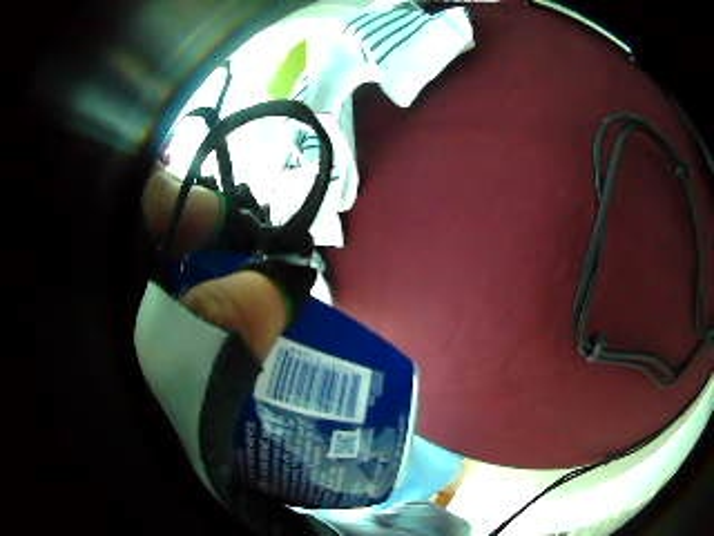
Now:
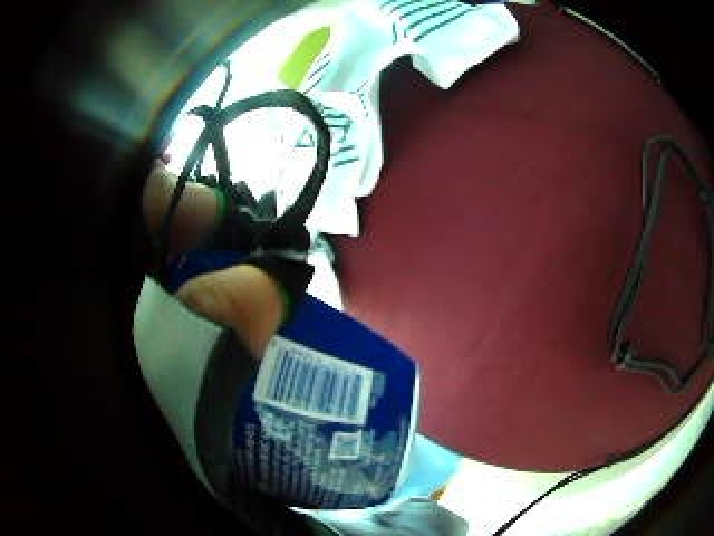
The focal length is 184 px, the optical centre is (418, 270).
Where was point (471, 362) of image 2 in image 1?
[456, 361]
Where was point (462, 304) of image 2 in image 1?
[441, 306]
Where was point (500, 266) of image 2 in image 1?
[471, 268]
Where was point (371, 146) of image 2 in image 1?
[348, 165]
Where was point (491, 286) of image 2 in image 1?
[465, 287]
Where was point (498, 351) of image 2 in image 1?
[479, 349]
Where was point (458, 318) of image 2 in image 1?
[438, 319]
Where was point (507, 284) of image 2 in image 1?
[479, 284]
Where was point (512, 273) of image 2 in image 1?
[482, 273]
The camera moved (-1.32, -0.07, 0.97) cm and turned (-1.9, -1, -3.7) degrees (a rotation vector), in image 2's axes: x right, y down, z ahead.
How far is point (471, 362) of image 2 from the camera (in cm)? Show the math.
Match in image 1: (456, 361)
Lens distortion: too large to triangulate
Depth by eye ≈ 12.7 cm
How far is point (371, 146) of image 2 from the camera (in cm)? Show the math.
Match in image 1: (348, 165)
Lens distortion: too large to triangulate
Depth by eye ≈ 10.7 cm
